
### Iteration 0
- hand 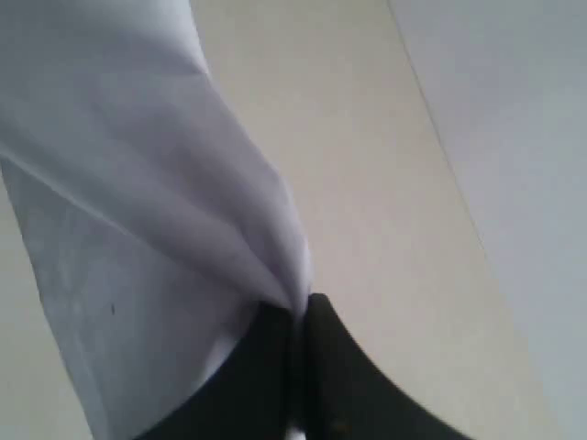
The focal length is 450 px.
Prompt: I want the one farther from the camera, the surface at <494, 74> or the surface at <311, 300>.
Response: In terms of distance to the camera, between the surface at <494, 74> and the surface at <311, 300> the larger belongs to the surface at <494, 74>.


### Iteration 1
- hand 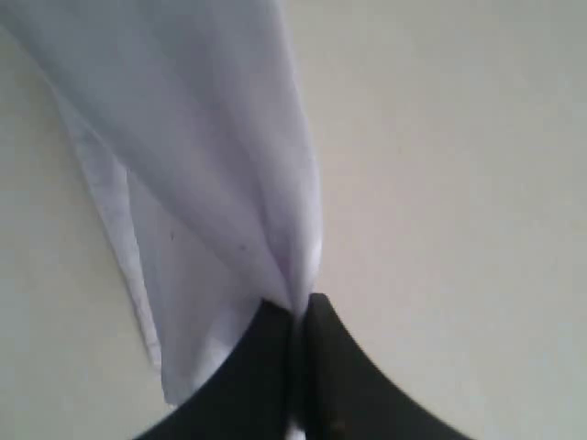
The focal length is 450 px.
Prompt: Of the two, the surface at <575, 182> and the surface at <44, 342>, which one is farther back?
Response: Of the surface at <575, 182> and the surface at <44, 342>, the camera is farther from the surface at <575, 182>.

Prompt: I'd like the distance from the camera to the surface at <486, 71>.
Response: The z-distance from the camera to the surface at <486, 71> is 39 cm.

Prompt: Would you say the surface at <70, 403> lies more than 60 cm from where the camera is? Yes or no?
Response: No.

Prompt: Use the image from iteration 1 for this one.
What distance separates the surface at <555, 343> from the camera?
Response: Judging by eye, the surface at <555, 343> is 40 cm from the camera.


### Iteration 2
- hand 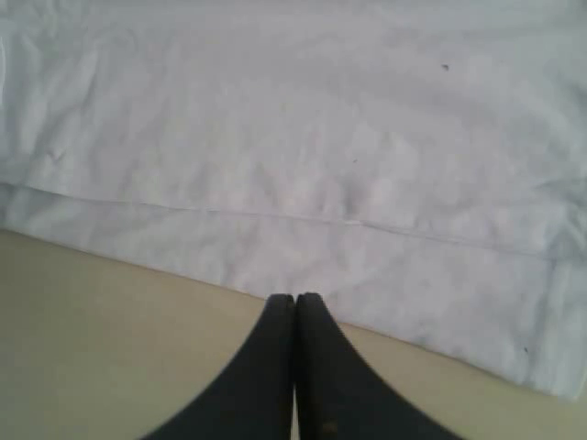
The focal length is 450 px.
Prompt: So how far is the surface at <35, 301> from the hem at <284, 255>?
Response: The distance separating the surface at <35, 301> and the hem at <284, 255> is roughly 13 cm.

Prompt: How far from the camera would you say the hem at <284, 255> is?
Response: The range from the camera to the hem at <284, 255> is 23 cm.

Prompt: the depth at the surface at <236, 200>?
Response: Relative to the camera, the surface at <236, 200> sits at a depth of 23 cm.

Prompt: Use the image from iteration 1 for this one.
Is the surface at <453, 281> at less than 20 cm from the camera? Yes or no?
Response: No.

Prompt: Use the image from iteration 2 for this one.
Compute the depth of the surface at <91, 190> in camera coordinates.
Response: From where the picture was taken, the surface at <91, 190> is about 24 cm away.

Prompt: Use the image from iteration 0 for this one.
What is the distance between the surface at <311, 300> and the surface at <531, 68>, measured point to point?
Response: The distance from the surface at <311, 300> to the surface at <531, 68> is 58 cm.

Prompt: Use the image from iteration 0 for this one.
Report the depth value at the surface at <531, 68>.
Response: From the lens, the surface at <531, 68> is about 57 cm away.

